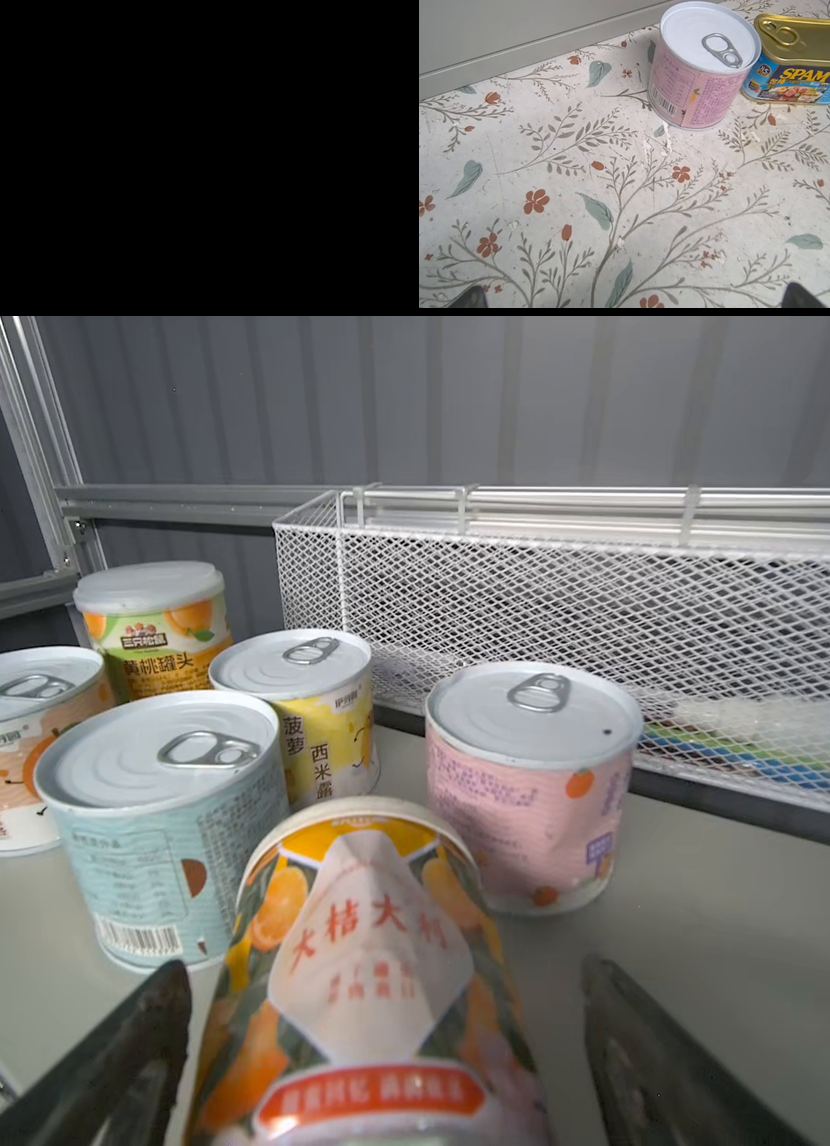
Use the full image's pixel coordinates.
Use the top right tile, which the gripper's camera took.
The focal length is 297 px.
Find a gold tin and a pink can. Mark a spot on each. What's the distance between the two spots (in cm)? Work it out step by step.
Gold tin: pixel (814, 60), depth ≈ 23.5 cm
Pink can: pixel (704, 64), depth ≈ 20.0 cm
Gap in the image plane ≈ 9.6 cm
Depth gap = 23.5 - 20.0 = 3.5 cm
Distance = sqrt(gap in the image plane^2 + depth gap^2) = sqrt(9.6^2 + 3.5^2) = 10.2 cm
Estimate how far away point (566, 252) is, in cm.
18.3
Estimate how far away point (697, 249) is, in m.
0.194
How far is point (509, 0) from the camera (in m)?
0.212
